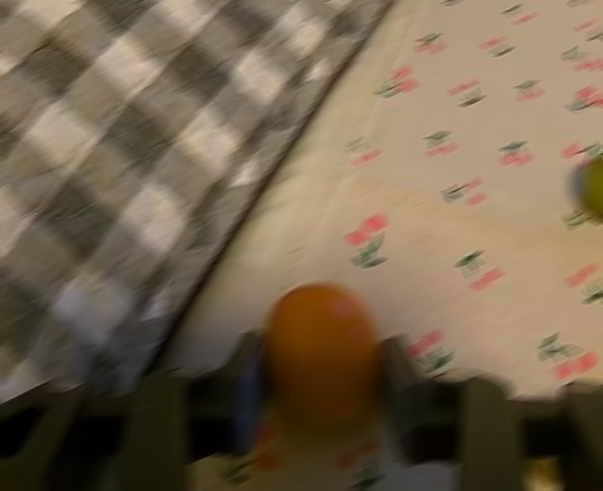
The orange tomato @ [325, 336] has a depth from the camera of 138 mm.
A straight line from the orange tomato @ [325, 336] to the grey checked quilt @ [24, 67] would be 110 mm long.
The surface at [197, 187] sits 166 mm from the camera.
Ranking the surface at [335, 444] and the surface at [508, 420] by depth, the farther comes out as the surface at [335, 444].
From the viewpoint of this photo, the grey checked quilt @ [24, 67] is 147 mm away.
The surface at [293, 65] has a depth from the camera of 195 mm.
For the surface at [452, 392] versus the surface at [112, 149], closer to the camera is the surface at [452, 392].
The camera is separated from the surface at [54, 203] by 141 mm.
